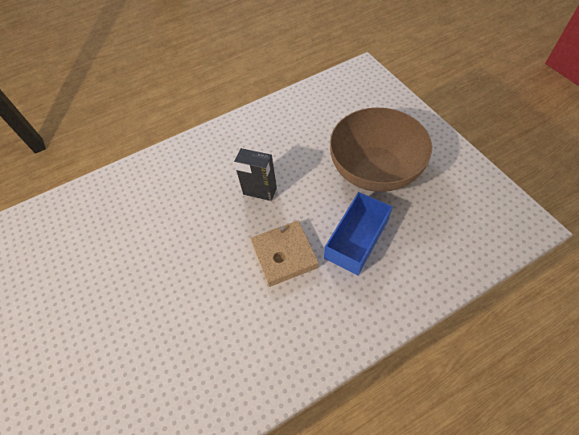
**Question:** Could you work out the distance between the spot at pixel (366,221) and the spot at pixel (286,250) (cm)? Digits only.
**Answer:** 15.4

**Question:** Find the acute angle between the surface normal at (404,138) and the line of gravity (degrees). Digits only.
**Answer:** 49

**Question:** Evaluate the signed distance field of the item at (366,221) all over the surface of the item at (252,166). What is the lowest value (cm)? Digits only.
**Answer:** 14.0

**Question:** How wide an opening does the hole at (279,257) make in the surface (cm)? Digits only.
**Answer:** 2.0

